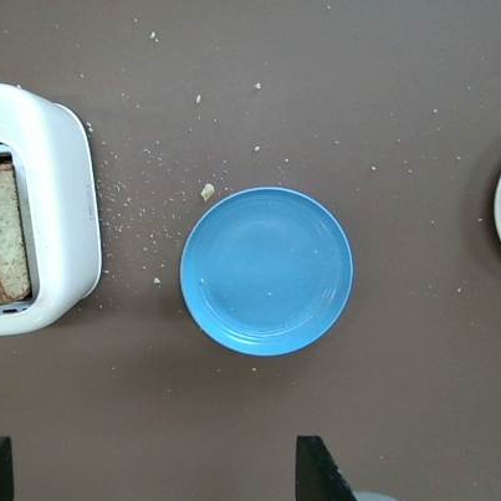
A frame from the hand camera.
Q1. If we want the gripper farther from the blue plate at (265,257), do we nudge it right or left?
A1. left

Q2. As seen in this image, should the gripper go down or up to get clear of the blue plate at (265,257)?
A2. down

